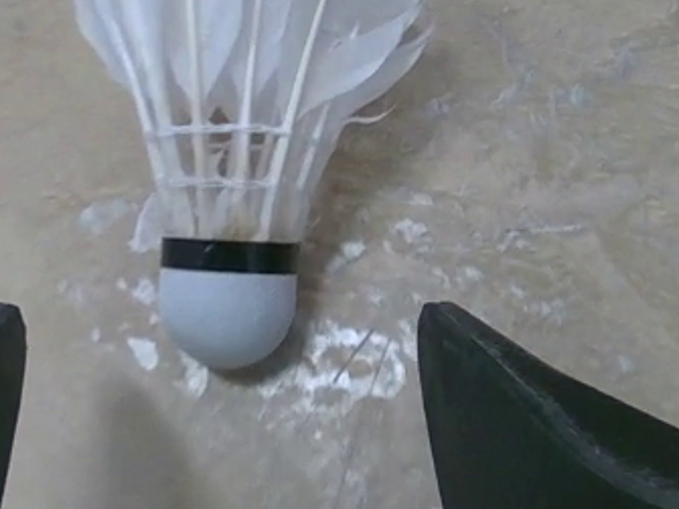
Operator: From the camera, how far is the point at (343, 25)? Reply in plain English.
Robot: Approximately 153 mm.
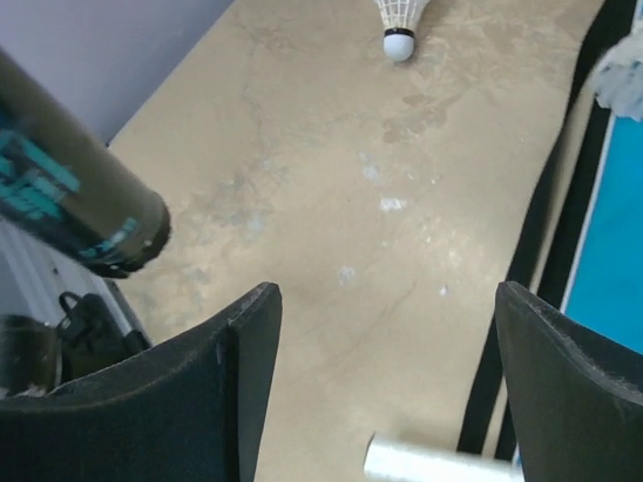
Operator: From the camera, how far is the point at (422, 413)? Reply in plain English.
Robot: Approximately 365 mm.
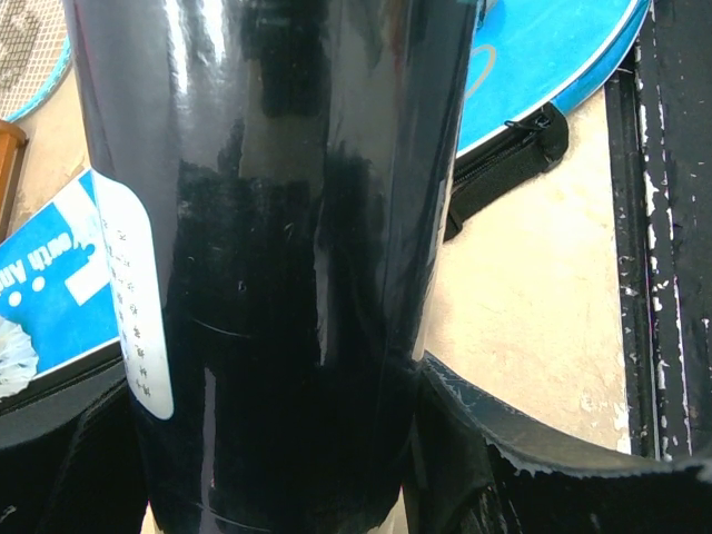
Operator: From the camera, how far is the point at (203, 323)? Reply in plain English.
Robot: Approximately 71 mm.
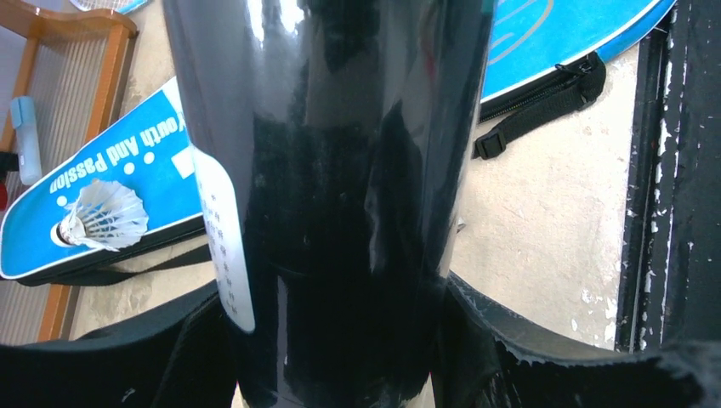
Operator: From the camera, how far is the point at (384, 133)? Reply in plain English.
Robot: Approximately 61 mm.
